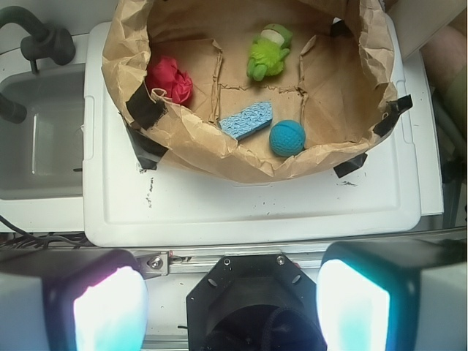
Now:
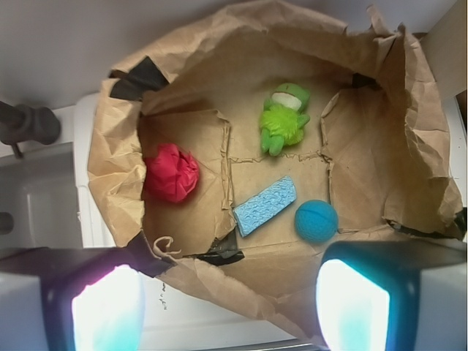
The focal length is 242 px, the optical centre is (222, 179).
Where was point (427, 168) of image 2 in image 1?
[374, 78]
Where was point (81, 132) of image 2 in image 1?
[94, 54]
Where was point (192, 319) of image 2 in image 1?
[173, 217]
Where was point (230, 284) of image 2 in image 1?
[206, 127]
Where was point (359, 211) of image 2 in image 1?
[325, 138]
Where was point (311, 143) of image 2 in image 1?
[291, 79]
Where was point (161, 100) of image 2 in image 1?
[167, 28]
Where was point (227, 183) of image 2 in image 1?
[215, 102]
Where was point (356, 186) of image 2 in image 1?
[325, 117]
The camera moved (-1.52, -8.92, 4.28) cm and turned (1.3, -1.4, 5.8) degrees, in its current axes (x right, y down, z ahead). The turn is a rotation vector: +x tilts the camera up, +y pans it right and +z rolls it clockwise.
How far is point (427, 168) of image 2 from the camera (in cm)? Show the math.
Same point in image 1: (374, 78)
Lens distortion: too large to triangulate
Depth ≈ 15.8 cm
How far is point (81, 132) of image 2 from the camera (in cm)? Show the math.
Same point in image 1: (94, 54)
Lens distortion: too large to triangulate
Depth ≈ 28.0 cm
